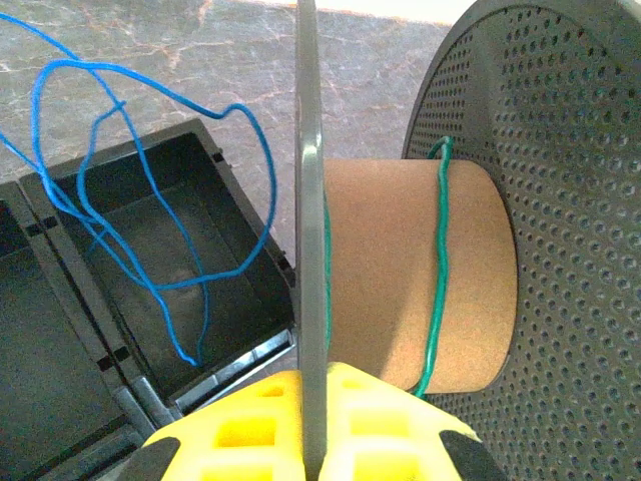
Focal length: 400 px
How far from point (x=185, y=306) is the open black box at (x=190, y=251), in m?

Straight line: 0.046 metres.

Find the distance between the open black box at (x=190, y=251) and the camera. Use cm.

Close to 33.0 centimetres.

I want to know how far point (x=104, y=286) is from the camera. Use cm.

Looks like 28.5 centimetres.

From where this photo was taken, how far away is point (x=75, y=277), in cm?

The camera is 22.6 centimetres from point (x=75, y=277).

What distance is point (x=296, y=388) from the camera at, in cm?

I'd estimate 7.8 centimetres.

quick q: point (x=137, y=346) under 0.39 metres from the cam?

Yes

